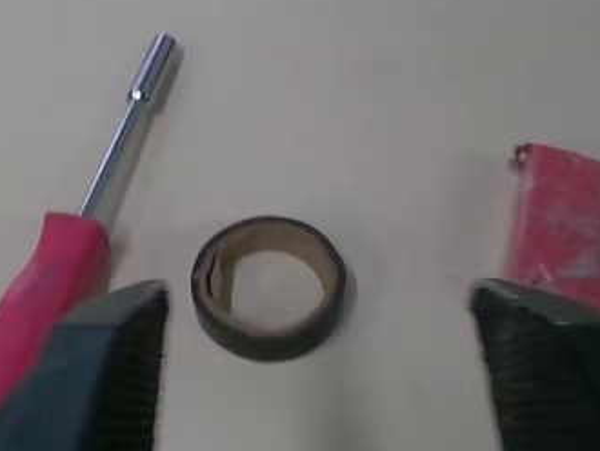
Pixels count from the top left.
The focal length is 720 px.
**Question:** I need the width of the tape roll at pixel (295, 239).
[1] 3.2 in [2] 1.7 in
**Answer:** 2

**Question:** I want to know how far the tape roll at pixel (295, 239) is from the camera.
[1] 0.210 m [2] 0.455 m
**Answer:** 1

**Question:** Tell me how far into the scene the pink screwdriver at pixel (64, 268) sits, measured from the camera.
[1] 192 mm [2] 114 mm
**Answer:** 1

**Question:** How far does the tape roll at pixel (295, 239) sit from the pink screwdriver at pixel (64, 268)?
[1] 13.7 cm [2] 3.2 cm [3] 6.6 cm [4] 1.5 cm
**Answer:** 3

